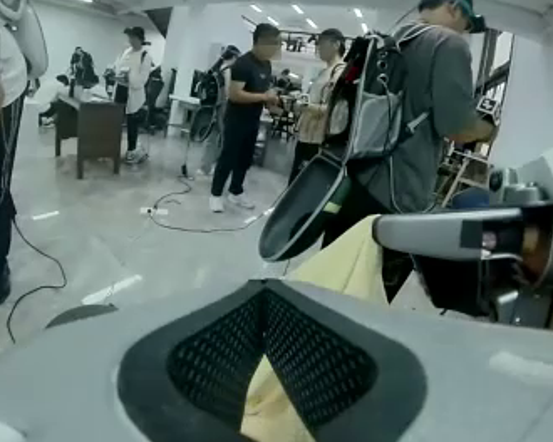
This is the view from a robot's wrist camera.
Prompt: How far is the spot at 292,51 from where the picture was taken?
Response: Around 4.18 meters.

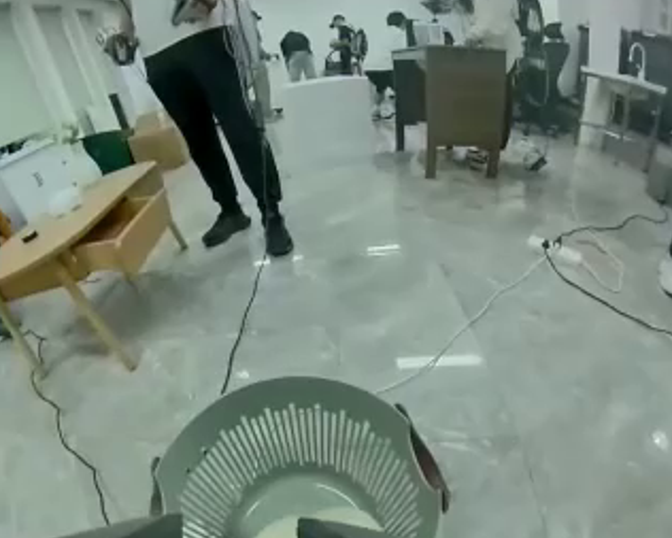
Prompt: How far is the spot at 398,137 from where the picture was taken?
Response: Around 2.63 meters.

